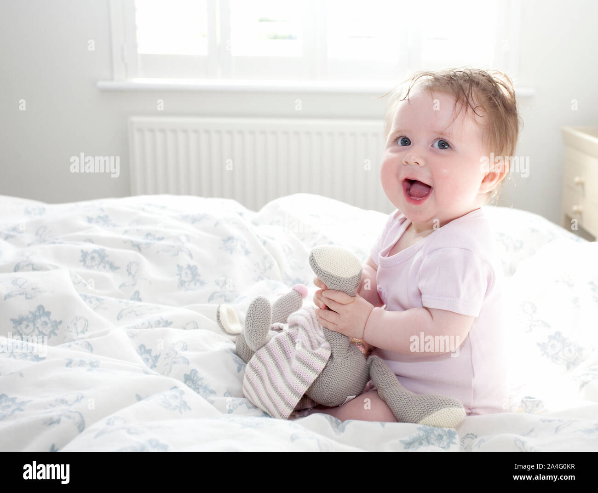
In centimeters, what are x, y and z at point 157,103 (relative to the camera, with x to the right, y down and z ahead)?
(-57, -57, 241)

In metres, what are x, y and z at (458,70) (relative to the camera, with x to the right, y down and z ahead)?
(0.23, -0.26, 0.86)

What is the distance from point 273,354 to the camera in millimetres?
821

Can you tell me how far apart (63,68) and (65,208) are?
1.13m

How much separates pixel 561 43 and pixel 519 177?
1.75ft

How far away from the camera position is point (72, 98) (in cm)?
241

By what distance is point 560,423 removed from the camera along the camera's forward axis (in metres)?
0.71

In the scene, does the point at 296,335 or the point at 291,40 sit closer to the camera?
the point at 296,335

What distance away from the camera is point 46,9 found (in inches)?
92.1

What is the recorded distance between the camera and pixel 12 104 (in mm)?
2414

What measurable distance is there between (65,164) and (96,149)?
0.48ft

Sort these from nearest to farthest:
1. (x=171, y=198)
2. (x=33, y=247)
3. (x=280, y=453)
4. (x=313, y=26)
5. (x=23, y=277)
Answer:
(x=280, y=453) → (x=23, y=277) → (x=33, y=247) → (x=171, y=198) → (x=313, y=26)

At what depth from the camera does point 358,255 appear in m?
1.33

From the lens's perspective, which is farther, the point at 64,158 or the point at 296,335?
the point at 64,158

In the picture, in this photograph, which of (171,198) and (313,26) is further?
(313,26)

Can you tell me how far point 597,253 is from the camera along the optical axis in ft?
4.04

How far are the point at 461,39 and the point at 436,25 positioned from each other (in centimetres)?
11

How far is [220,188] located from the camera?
2.45m

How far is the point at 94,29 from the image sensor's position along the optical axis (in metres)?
2.35

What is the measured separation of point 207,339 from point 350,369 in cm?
28

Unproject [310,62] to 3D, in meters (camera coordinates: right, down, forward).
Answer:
(0.05, -0.73, 2.39)

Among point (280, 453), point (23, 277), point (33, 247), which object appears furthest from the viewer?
point (33, 247)

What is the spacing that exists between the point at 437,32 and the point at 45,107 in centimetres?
160
